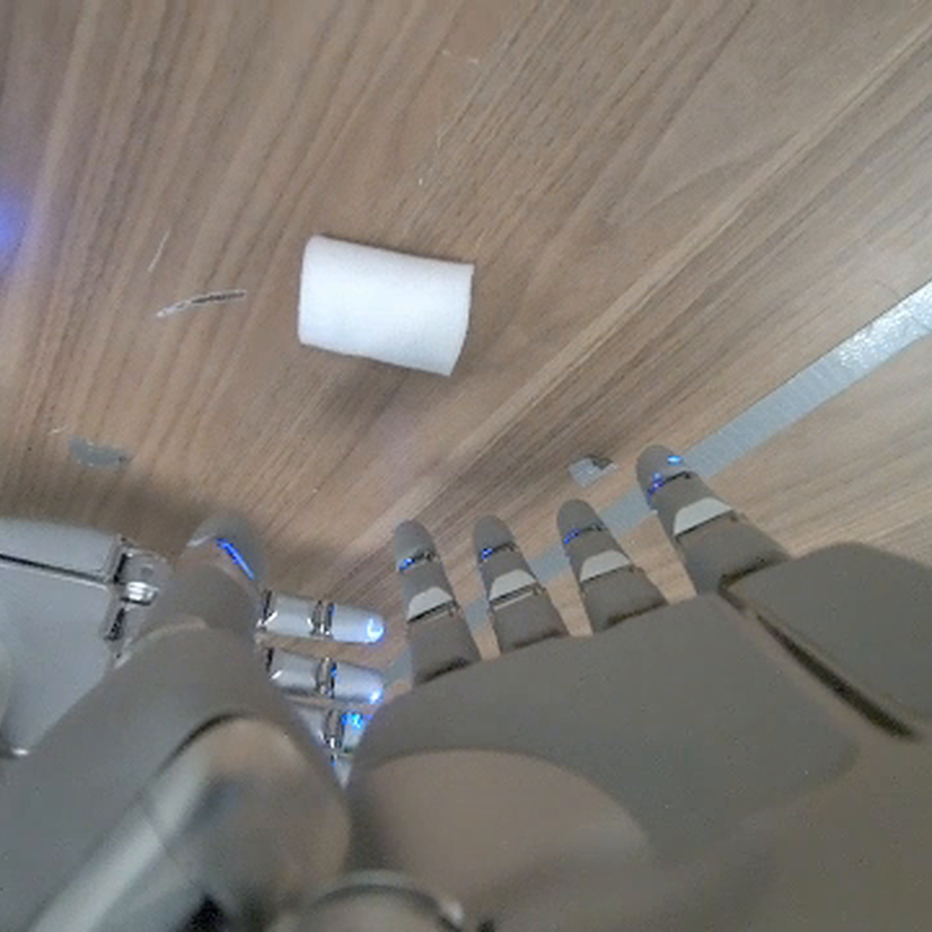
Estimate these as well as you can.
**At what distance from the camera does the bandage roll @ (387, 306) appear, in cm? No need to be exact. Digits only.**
18

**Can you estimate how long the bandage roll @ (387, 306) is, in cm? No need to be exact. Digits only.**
5

